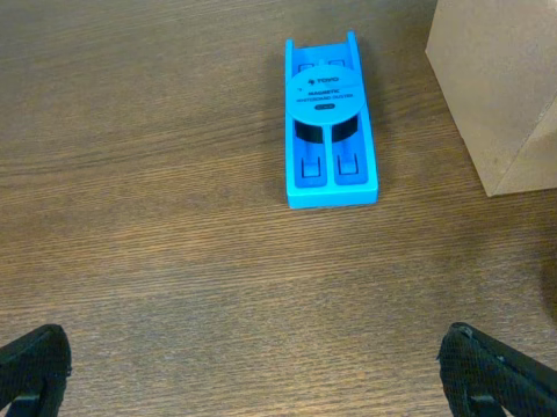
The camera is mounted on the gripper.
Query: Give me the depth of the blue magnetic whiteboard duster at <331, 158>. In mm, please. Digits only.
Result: 222
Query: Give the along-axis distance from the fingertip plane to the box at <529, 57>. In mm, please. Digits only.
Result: 107
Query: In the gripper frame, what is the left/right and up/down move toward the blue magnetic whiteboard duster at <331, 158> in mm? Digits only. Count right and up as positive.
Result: (+43, +2)
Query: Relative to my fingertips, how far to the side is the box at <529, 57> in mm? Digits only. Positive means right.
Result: +121
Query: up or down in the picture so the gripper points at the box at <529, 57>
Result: up
